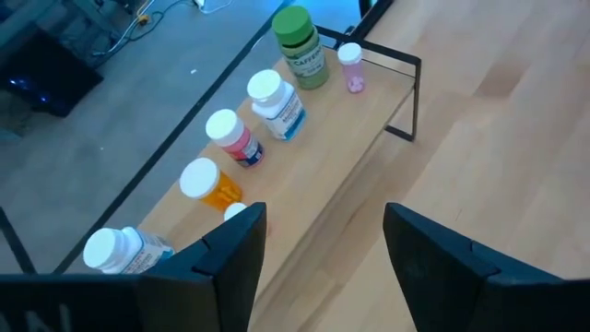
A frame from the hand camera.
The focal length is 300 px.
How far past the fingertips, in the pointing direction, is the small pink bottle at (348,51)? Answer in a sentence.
The approach-axis offset between the TCP and the small pink bottle at (348,51) is 261 mm.
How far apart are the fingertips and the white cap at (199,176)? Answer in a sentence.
The Euclidean distance from the gripper fingertips to the white cap at (199,176) is 236 mm.
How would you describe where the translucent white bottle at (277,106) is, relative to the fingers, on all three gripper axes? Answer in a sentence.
Reaching the translucent white bottle at (277,106) means the fingers travel 32 mm to the left, 8 mm up and 239 mm forward.
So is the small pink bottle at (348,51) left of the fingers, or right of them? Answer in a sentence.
The small pink bottle at (348,51) lies to the gripper's right.
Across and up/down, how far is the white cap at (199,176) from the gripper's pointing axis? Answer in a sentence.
The alignment correction needed for the white cap at (199,176) in gripper coordinates is 114 mm to the left and 60 mm down.
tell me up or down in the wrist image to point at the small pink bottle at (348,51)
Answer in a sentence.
For the jaws to point directly at the small pink bottle at (348,51), the camera frame direction is up.
